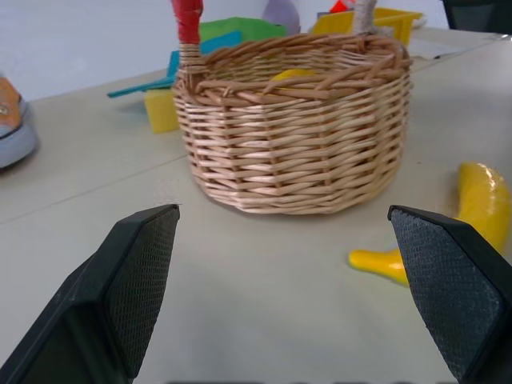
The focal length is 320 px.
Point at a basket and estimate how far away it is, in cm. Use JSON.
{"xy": [310, 144], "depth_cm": 21.4}
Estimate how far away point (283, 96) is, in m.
0.202
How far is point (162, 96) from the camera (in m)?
0.397
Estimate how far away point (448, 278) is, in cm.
7.2
